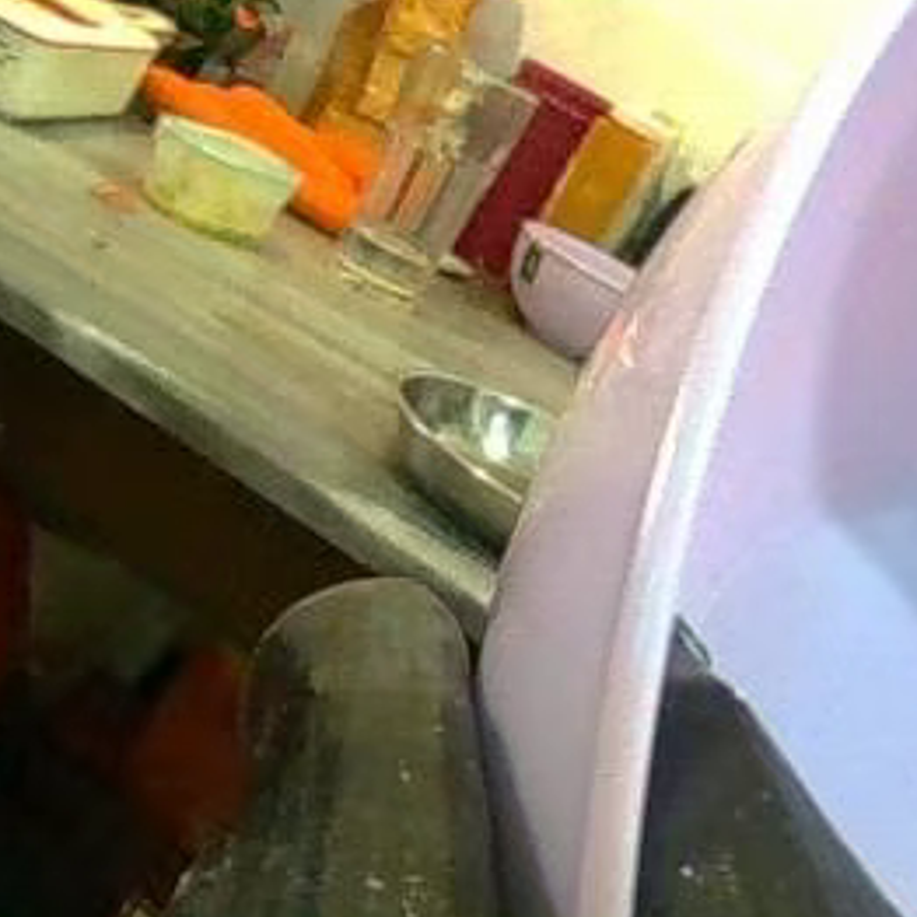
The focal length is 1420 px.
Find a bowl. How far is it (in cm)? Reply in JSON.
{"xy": [215, 180], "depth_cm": 81.4}
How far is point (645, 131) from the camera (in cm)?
106.5
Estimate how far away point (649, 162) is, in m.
1.082
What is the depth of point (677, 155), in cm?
111.4
